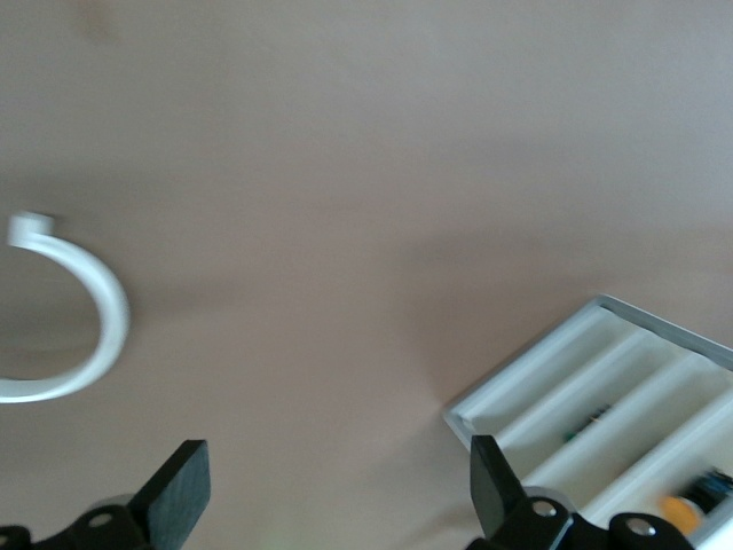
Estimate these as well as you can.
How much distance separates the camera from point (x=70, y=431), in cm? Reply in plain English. The camera sees point (x=70, y=431) at a depth of 46.2 centimetres.
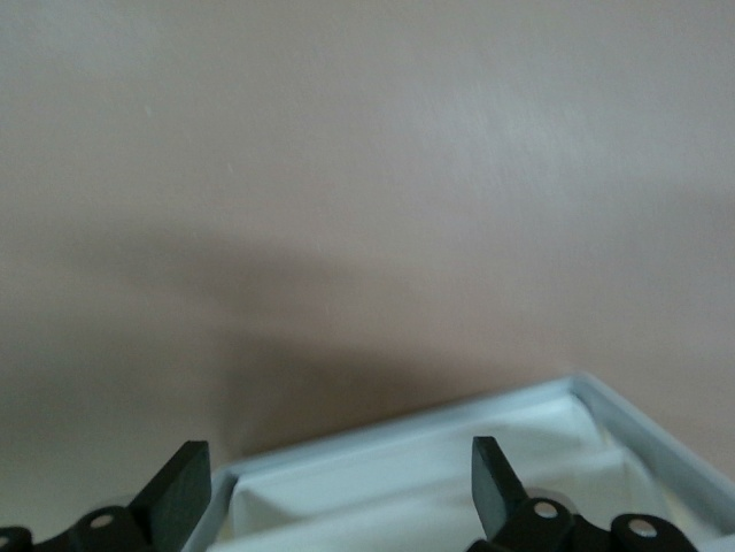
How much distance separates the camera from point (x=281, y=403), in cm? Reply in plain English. The camera sees point (x=281, y=403) at a depth of 33.3 centimetres.
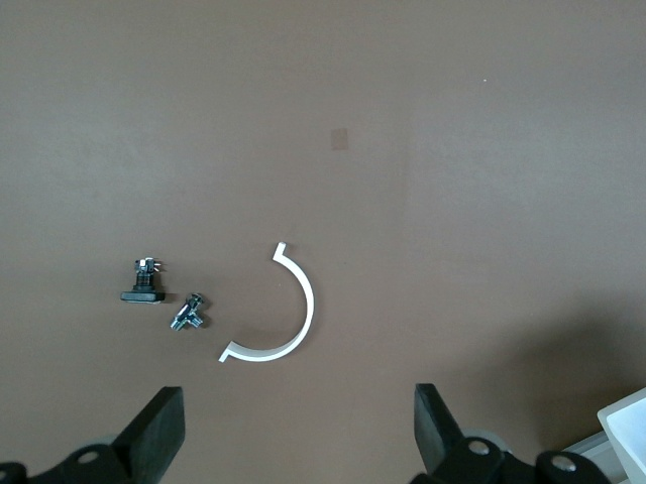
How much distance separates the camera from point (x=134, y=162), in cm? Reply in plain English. The camera sees point (x=134, y=162) at a depth of 56.2 centimetres.
